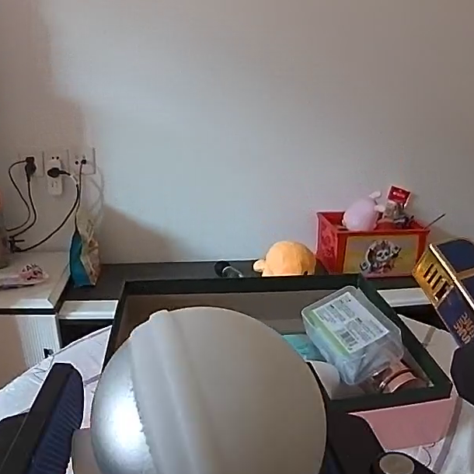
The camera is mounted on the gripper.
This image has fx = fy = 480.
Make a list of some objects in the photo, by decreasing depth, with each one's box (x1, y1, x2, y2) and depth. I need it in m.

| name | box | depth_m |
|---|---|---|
| small colorful box | [316, 211, 430, 277] | 1.375 |
| orange plush toy | [253, 241, 316, 277] | 1.307 |
| clear plastic package | [302, 286, 404, 385] | 0.374 |

